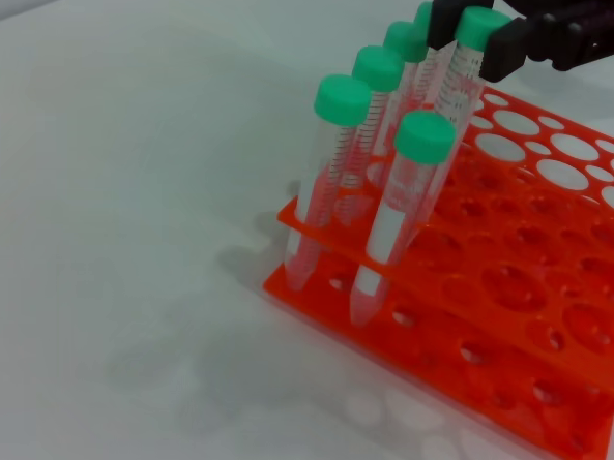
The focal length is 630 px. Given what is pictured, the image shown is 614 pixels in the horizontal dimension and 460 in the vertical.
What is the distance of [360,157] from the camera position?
11.41 inches

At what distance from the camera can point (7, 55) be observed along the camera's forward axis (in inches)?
16.59

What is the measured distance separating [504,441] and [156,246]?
186 millimetres

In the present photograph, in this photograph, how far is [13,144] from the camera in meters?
0.355

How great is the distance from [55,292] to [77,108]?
0.153 m

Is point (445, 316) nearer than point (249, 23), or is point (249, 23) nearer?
point (445, 316)

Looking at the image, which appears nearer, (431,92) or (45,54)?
(431,92)

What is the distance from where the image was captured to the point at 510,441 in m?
0.274

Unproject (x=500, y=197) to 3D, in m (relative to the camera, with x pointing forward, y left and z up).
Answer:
(0.343, -0.104, 0.017)

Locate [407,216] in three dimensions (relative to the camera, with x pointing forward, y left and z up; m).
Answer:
(0.247, -0.039, 0.005)

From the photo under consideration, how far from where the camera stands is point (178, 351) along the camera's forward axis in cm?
27.4

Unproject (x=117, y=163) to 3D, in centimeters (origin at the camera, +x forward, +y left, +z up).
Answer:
(36.0, 10.8, 3.8)

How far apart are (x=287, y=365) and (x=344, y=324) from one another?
34mm

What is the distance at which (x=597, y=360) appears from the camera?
0.820 feet

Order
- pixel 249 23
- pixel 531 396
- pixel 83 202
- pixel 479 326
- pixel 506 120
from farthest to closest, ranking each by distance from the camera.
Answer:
1. pixel 249 23
2. pixel 506 120
3. pixel 83 202
4. pixel 531 396
5. pixel 479 326

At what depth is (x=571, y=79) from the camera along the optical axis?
1.880 ft

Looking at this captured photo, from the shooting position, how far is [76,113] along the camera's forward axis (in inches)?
15.28

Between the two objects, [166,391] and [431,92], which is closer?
[166,391]

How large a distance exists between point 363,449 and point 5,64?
333mm

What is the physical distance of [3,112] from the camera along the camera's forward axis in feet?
1.231

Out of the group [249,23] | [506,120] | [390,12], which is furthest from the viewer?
[390,12]

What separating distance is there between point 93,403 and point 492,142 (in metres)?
0.265

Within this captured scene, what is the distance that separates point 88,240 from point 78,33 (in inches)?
8.58
